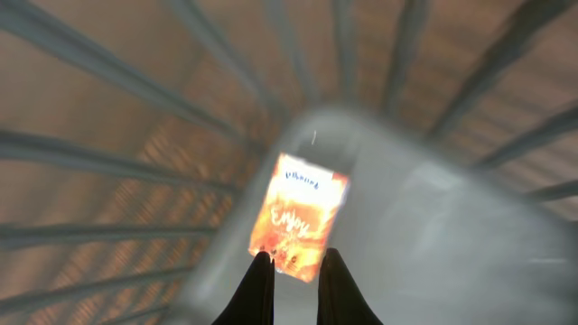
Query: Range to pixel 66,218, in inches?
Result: 5.0 inches
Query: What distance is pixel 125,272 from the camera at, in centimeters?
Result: 17.3 centimeters
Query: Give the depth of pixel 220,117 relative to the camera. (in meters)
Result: 0.172 meters
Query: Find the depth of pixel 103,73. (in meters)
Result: 0.109 meters
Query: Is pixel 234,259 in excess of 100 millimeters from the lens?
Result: yep
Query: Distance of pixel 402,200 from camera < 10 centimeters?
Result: nope
